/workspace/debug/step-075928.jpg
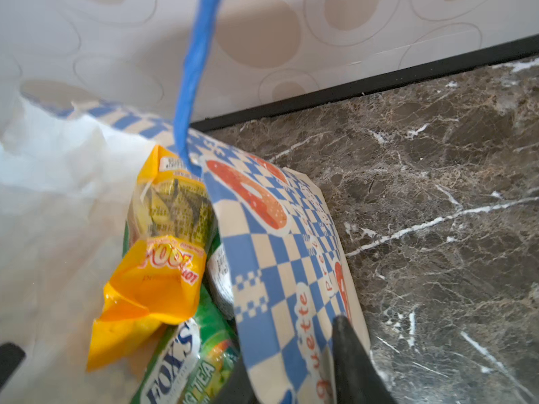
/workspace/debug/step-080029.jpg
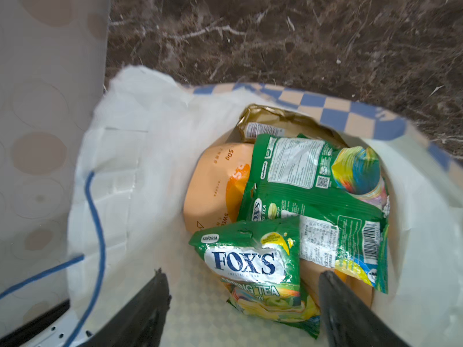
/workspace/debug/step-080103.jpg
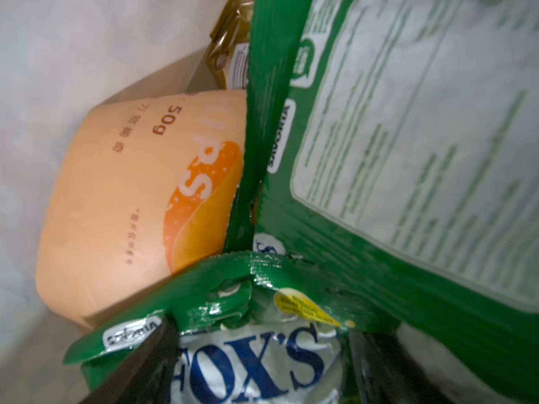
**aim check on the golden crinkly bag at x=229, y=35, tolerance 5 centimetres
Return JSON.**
{"result": false}

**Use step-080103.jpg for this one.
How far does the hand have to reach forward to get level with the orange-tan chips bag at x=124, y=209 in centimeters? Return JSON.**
{"result_cm": 1.2}

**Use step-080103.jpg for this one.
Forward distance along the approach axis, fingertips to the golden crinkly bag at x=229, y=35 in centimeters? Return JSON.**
{"result_cm": 8.7}

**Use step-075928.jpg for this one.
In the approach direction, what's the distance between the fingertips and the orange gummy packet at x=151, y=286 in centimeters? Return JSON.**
{"result_cm": 5.5}

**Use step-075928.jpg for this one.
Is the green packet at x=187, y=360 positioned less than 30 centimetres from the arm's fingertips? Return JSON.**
{"result": true}

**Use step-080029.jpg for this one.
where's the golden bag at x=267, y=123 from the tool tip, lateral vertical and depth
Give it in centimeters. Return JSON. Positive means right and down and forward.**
{"right_cm": 3.8, "down_cm": -1.7, "forward_cm": 22.8}

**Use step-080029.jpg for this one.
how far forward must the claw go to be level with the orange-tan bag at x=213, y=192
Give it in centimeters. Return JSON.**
{"result_cm": 15.7}

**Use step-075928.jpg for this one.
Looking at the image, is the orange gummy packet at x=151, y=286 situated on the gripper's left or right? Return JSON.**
{"result": "left"}

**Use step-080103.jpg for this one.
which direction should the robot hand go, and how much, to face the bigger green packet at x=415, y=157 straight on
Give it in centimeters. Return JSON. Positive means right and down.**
{"right_cm": 3.4, "down_cm": -7.3}

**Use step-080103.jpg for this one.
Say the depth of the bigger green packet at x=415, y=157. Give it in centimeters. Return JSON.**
{"result_cm": 5.0}

